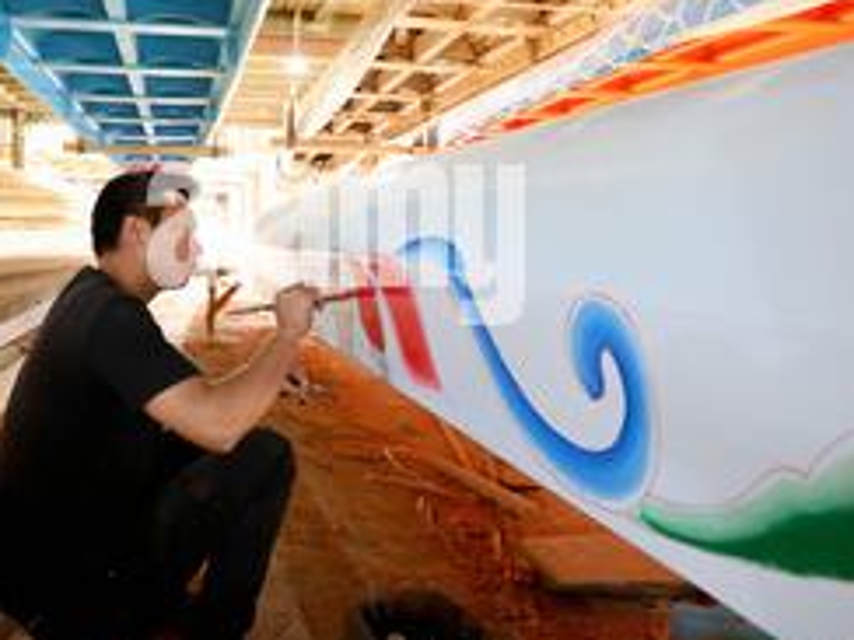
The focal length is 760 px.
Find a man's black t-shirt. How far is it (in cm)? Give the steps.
Position in the image: (82, 463)
Opposite edges: (61, 620), (106, 278)
Size in the image = √((106 − 61)² + (620 − 278)²) = 345 px
Real size ≈ 62.9 cm
Depth = focal length × real size ÷ size in the image = 760 × 62.9 ÷ 345 = 138.6 cm
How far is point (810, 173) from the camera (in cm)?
88.8
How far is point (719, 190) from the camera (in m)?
0.983
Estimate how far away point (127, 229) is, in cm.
149.8
